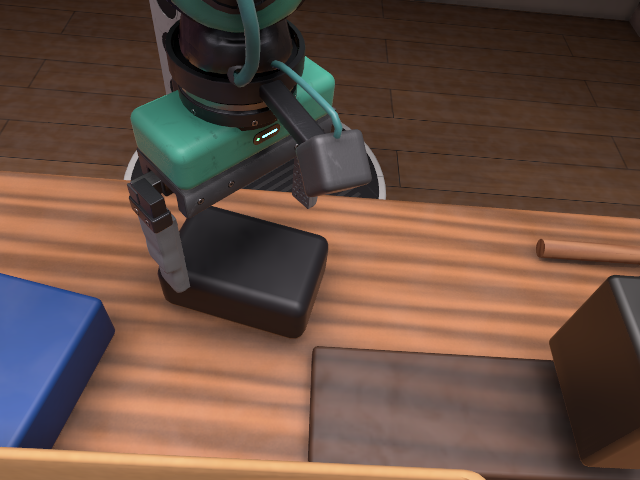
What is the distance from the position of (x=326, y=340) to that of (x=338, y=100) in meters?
1.465

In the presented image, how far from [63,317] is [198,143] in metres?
0.183

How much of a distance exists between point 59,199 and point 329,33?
5.727 feet

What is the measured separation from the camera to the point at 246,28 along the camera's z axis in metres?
0.199

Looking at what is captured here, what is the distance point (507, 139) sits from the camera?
5.632 feet

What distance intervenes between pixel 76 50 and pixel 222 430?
1.838m

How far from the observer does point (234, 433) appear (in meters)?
0.366

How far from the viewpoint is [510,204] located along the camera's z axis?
1533 mm

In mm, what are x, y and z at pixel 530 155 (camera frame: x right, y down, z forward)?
(684, -274, 1677)

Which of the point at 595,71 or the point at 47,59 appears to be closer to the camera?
the point at 47,59

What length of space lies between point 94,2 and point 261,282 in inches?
81.57

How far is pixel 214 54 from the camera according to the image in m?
0.224

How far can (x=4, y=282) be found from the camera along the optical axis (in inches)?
14.49

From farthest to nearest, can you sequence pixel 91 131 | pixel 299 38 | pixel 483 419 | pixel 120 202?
pixel 91 131, pixel 120 202, pixel 483 419, pixel 299 38

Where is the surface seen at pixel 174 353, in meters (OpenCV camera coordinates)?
(-0.112, 0.088, 0.399)

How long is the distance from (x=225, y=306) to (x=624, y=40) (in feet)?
7.922

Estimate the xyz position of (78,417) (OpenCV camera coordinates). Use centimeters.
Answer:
(-17.0, 12.5, 36.4)

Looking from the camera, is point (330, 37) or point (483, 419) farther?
point (330, 37)

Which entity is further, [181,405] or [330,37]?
[330,37]

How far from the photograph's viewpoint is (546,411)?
379 millimetres

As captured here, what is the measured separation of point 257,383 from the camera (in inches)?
15.34

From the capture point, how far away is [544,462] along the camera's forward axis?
0.357 metres

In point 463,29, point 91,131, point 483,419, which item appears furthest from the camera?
point 463,29
